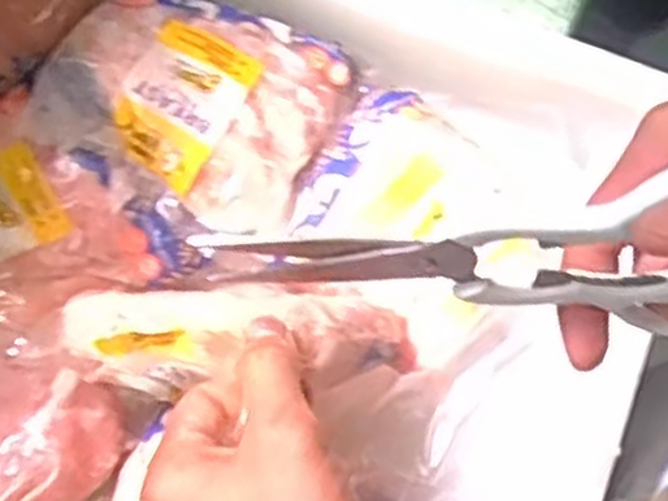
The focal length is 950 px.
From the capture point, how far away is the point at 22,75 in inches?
20.32

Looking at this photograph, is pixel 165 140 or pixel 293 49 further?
pixel 293 49

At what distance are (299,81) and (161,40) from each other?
7.9cm

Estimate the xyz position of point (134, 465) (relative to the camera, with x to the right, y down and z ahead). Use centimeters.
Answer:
(-9.8, 10.5, 46.1)

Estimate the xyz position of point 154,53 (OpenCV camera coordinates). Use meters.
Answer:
(-0.095, -0.104, 0.502)

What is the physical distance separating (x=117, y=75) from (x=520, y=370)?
253 mm

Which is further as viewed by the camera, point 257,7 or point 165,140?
point 257,7

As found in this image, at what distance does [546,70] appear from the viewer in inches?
20.86

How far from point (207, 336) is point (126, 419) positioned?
0.361ft

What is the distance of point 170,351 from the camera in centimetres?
39.6

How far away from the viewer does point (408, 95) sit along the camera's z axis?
54.3 centimetres

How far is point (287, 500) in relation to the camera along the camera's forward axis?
31.1 centimetres

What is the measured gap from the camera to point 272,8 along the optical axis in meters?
0.552

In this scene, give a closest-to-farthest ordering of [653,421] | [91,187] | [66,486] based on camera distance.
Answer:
[66,486] < [91,187] < [653,421]

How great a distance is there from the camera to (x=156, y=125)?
1.582 ft

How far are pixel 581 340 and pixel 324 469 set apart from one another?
0.104 metres

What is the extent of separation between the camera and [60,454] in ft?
1.457

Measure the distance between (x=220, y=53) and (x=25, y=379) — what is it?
0.199 m

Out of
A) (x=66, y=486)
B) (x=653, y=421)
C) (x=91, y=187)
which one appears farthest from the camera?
(x=653, y=421)

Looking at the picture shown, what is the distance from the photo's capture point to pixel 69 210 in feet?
1.641

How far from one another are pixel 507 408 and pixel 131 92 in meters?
0.248

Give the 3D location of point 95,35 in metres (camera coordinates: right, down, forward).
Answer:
(-0.126, -0.114, 0.501)
